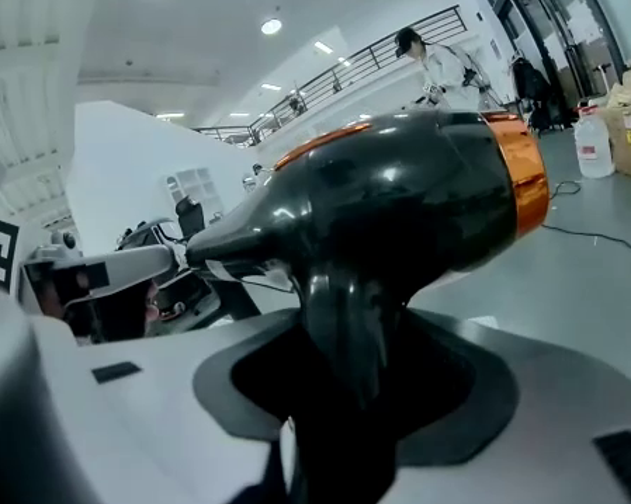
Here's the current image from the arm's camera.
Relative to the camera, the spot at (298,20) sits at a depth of 3.6 m.
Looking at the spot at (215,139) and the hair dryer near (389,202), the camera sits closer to the hair dryer near (389,202).
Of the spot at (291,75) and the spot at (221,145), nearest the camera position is the spot at (221,145).
